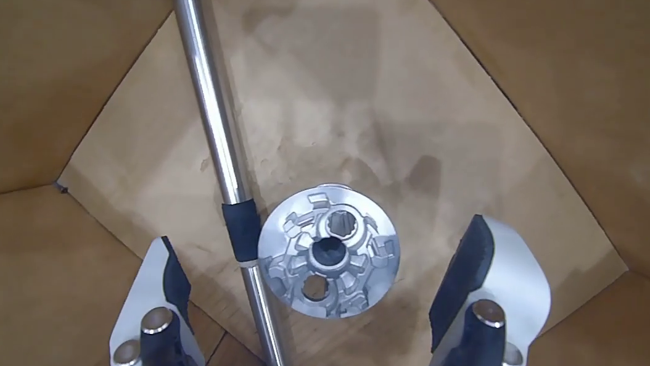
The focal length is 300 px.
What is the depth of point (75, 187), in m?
0.183
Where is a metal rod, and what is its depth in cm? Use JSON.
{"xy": [192, 6], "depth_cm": 13.7}
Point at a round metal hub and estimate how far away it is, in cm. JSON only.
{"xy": [326, 232], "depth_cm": 14.5}
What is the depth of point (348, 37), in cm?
15.3
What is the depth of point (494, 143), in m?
0.168
